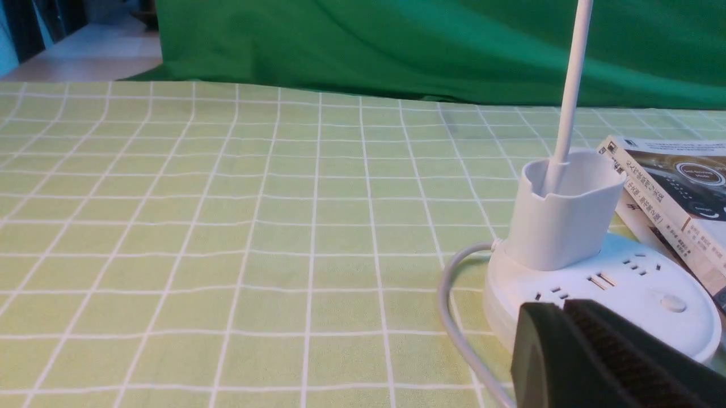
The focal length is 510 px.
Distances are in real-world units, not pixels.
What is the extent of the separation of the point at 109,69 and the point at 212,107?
0.236 metres

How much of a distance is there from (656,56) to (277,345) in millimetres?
614

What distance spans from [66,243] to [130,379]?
15.3cm

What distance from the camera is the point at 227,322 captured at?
32.4 cm

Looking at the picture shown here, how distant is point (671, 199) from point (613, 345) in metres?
0.344

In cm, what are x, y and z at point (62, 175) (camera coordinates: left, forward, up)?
(27.5, 46.7, 3.1)

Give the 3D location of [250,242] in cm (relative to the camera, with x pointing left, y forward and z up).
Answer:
(8.8, 39.3, -2.5)

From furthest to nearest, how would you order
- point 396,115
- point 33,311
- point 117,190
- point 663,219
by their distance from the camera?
point 396,115 → point 117,190 → point 663,219 → point 33,311

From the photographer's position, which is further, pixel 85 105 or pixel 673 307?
pixel 85 105

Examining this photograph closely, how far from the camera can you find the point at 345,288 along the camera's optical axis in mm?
354

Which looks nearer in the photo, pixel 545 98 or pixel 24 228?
pixel 24 228

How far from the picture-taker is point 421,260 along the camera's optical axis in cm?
38.1

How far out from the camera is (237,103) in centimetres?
60.4

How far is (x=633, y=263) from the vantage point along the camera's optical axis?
0.336 meters

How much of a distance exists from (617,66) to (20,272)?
2.228 feet

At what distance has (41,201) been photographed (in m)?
0.431

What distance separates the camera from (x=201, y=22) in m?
0.599

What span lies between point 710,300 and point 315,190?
30.5 centimetres

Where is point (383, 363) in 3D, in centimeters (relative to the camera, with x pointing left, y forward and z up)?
(-1.0, 30.1, -9.0)

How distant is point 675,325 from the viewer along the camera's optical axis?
28.9cm

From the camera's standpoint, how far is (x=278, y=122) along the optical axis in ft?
1.899

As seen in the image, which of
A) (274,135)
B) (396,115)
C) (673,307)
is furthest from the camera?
(396,115)

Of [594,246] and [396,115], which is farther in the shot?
[396,115]
